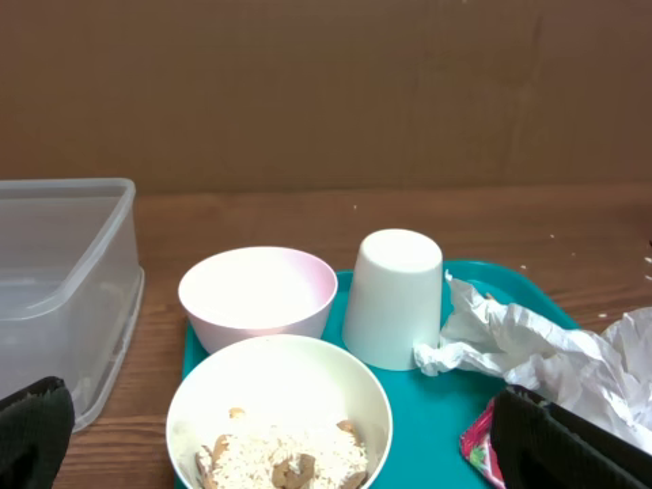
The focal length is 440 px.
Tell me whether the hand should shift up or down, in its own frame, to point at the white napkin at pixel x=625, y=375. down
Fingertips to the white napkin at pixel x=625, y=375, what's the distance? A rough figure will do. 22 centimetres
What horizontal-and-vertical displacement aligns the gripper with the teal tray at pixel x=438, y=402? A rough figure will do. 10 centimetres to the right and 15 centimetres down
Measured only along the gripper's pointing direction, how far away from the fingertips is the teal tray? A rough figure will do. 15 centimetres
